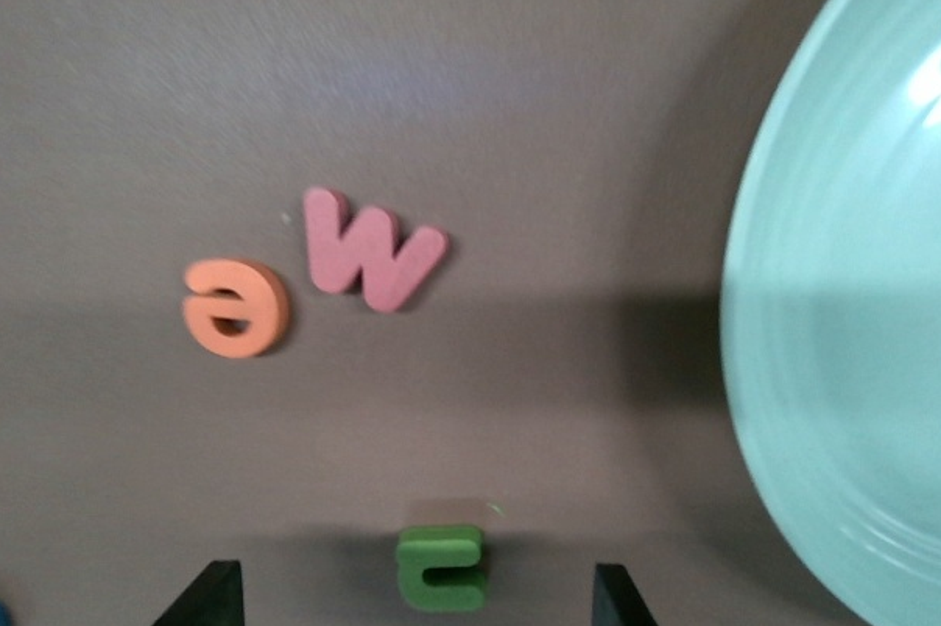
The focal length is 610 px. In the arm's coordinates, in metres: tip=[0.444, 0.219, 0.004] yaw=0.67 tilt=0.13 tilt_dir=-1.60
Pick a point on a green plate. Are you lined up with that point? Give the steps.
Green plate: pixel (865, 358)
Spot straight below the gripper: (426, 569)
Offset right in the picture ≈ 0.110 m
Offset up in the picture ≈ 0.060 m
Picture right, in the arm's axes = (cos(yaw), sin(yaw)) = (cos(0.67), sin(0.67)) = (0.784, 0.621)
Picture up, in the arm's axes = (-sin(yaw), cos(yaw)) = (-0.621, 0.784)
Move = offset right * picture right + offset up * picture up = 0.110 * (0.784, 0.621) + 0.060 * (-0.621, 0.784) = (0.049, 0.115) m
Target = tip + move = (0.444, 0.219) + (0.049, 0.115) = (0.493, 0.334) m
Length of the move = sqrt(0.049^2 + 0.115^2) = 0.125 m
Lined up (within 0.02 m)? 0.125 >= 0.02, so no
